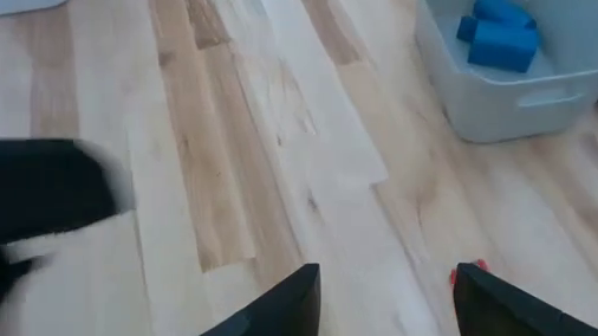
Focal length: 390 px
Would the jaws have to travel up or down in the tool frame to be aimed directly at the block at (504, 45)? up
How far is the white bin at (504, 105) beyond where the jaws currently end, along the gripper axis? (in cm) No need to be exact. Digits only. 22
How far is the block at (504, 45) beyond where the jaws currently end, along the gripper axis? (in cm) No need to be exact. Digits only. 31
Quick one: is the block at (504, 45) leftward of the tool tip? no
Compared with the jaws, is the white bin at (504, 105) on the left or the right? right
